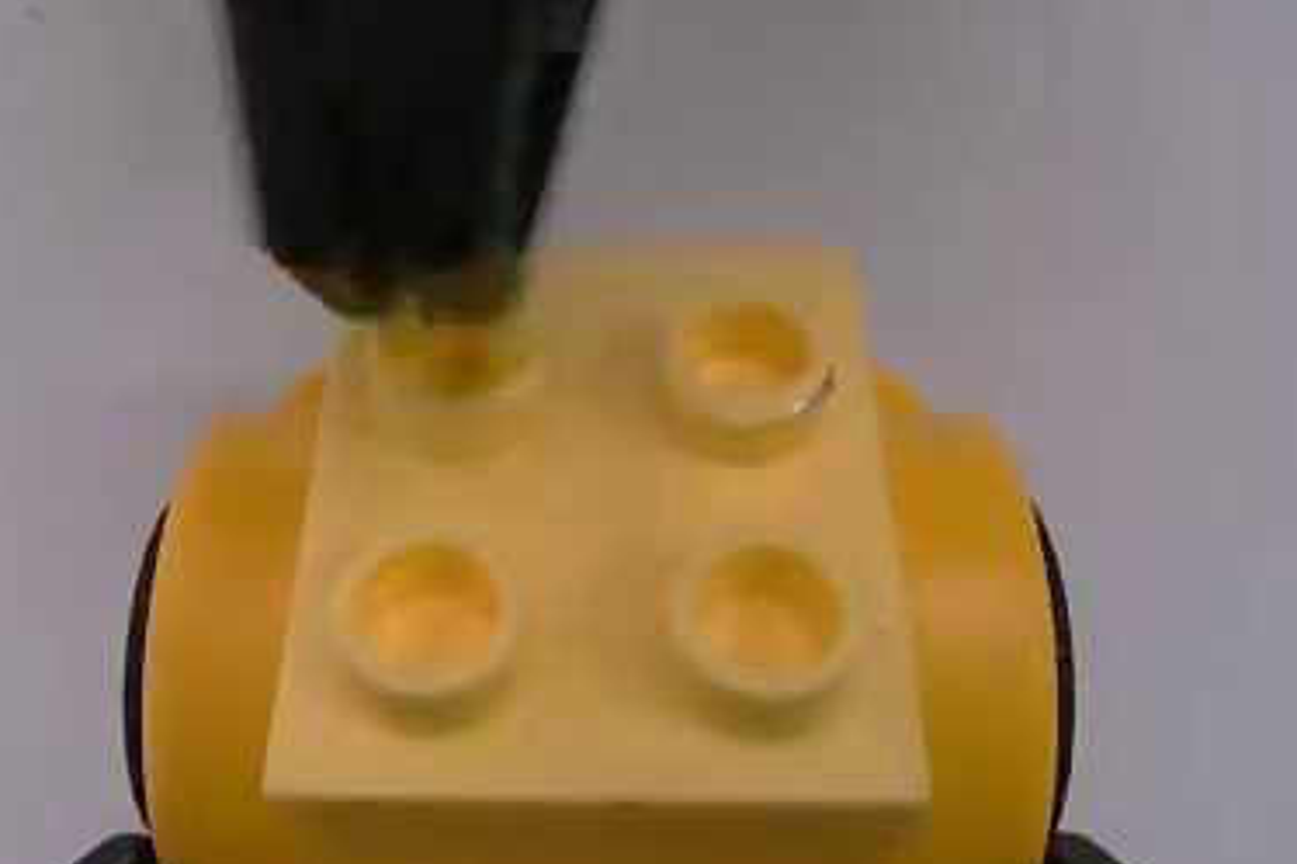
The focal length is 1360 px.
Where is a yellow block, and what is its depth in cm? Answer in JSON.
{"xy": [594, 688], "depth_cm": 6.9}
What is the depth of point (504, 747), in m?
0.067
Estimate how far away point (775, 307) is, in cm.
7.8
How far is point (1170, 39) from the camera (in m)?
0.153
